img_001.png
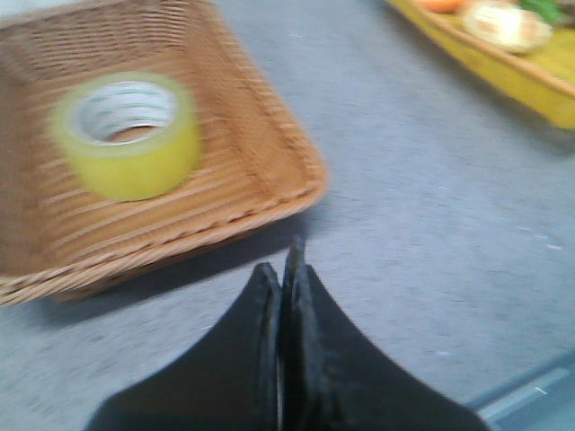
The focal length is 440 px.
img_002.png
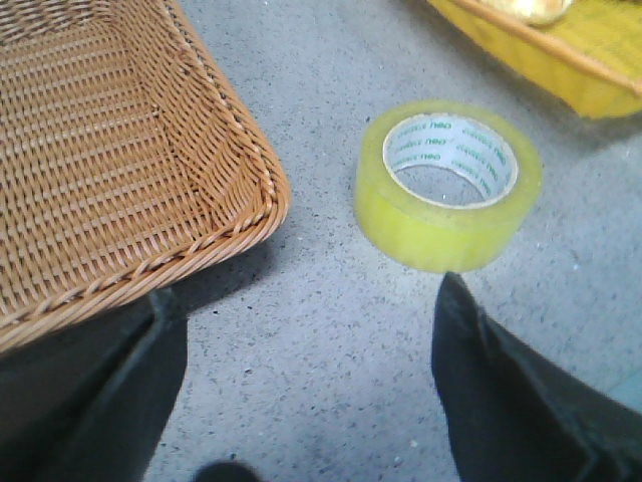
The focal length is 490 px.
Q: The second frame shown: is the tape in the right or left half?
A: right
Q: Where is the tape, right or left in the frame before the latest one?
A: left
